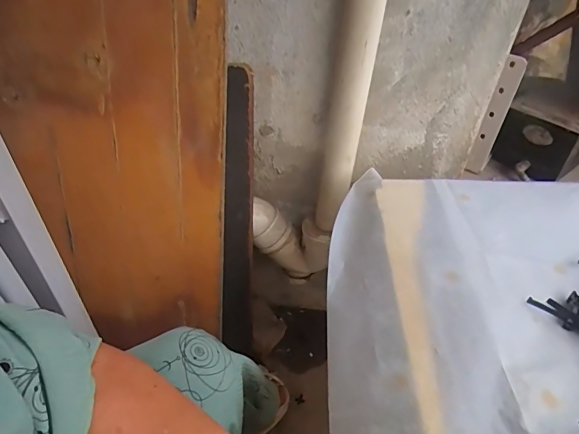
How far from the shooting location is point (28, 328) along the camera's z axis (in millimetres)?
251

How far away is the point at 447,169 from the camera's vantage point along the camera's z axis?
0.671 metres

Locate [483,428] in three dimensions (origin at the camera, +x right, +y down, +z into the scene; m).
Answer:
(0.158, 0.172, 0.330)

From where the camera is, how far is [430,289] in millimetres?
426

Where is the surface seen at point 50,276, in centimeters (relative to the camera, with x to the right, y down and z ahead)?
(-31.4, 7.8, 53.2)

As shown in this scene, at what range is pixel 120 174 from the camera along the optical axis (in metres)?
0.636

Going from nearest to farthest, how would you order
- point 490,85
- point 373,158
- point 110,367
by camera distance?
point 110,367
point 490,85
point 373,158

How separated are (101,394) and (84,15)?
0.617 metres

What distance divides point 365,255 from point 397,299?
7.9 centimetres

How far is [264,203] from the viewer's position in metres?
0.720

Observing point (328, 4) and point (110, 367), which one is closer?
point (110, 367)

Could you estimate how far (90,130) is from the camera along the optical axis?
0.590 m

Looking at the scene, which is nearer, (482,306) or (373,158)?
(482,306)

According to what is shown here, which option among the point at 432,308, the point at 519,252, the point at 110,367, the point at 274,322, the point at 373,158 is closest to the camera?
the point at 110,367

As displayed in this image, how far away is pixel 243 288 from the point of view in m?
0.721

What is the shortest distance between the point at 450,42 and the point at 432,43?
24 mm

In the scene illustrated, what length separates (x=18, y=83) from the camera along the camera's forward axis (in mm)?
563

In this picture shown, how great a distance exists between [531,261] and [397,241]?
0.499 ft

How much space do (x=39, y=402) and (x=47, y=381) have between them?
0.039ft

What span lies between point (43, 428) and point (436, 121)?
1.940 ft

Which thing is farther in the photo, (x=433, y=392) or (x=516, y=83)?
(x=516, y=83)

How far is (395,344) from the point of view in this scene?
0.386m

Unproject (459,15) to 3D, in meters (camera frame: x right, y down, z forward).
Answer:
(0.217, -0.259, 0.519)
